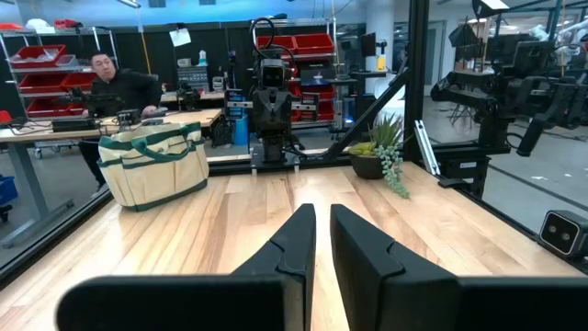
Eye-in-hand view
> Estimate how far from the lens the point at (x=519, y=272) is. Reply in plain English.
Relative to the camera, the point at (x=519, y=272) sits at a depth of 36.3 centimeters.
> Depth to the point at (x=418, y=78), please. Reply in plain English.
The z-distance from the camera to the point at (x=418, y=78) is 72.4 centimeters.
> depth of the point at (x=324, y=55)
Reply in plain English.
The range from the camera to the point at (x=324, y=55) is 457.2 centimeters.
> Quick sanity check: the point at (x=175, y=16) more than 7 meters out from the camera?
No
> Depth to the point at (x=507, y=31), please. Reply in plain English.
The range from the camera to the point at (x=507, y=31) is 475.4 centimeters.
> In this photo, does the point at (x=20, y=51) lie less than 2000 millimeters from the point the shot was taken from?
No
